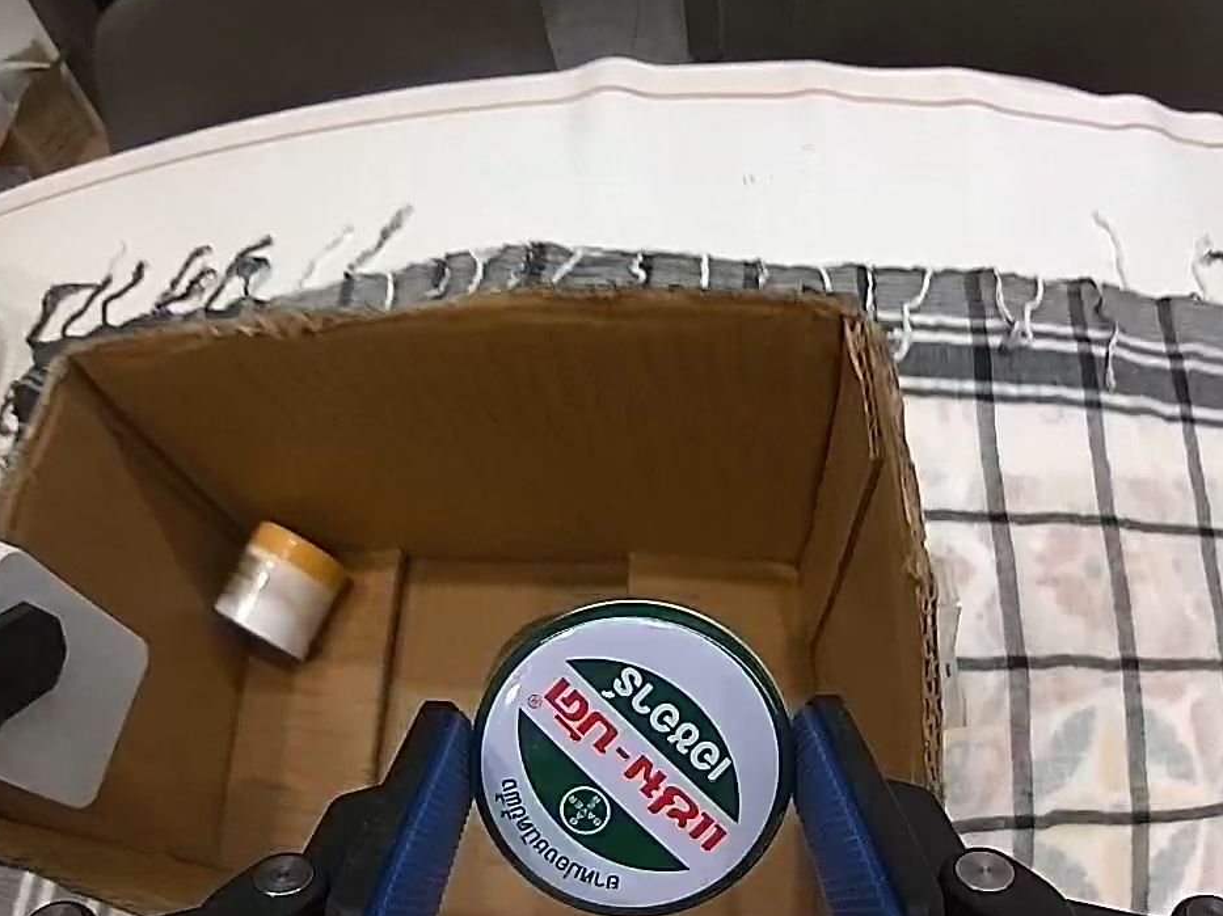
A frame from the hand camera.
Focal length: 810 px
### Which direction, left or right, would you tug the white charger block at (59, 741) to get it farther from the middle of the image?
Left

### Imagine wiping the image blank with a sideways stroke beginning at the right border. Does the white charger block at (59, 741) vanish ahead of the centre point?
No

